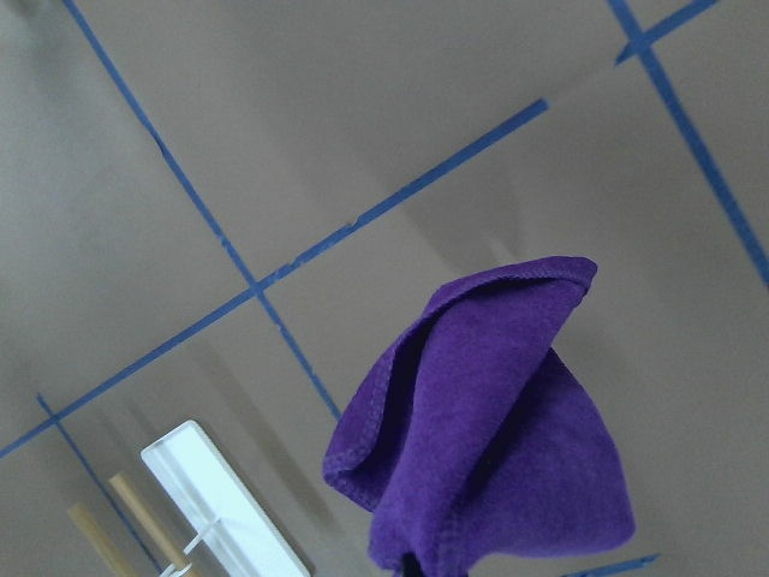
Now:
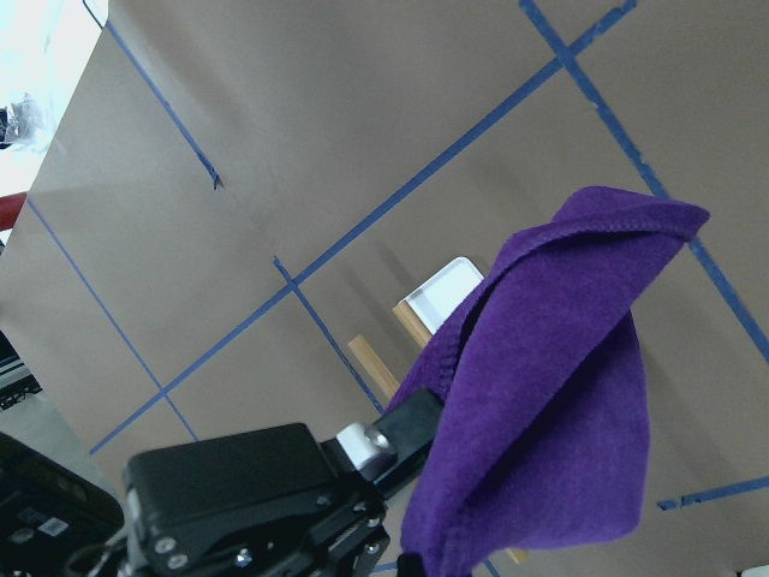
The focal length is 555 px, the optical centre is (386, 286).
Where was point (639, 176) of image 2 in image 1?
[312, 382]
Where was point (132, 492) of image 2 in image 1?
out of view
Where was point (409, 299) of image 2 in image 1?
[152, 448]
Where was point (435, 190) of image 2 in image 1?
[169, 365]
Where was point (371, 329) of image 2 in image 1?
[124, 467]
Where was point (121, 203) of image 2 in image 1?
out of view
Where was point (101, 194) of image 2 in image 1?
out of view
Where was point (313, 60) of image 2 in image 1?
[66, 243]
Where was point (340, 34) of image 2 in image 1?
[88, 228]
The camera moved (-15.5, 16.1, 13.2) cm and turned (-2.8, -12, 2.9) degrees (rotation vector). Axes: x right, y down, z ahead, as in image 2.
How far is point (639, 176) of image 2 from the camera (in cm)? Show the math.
Same point in image 1: (312, 382)
Lens distortion: small
Corrected for the turn = (312, 382) rotated by (2.8, 12, -2.9) degrees = (433, 354)
Shift in x = 433 - 639 = -206 px
Pixels from centre = 433 - 386 = 47 px
Depth = (focal length × move right - pixels from centre × move ahead) / shift = (555 × (-15.5) - 47 × 13.2) / (-206) = (-8602.5 - 620.4) / (-206) = -9222.9 / (-206) = 44.8 cm
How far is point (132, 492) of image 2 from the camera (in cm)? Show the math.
Same point in image 1: out of view, so can't triangulate
Depth by eye ≈ 18.9 cm
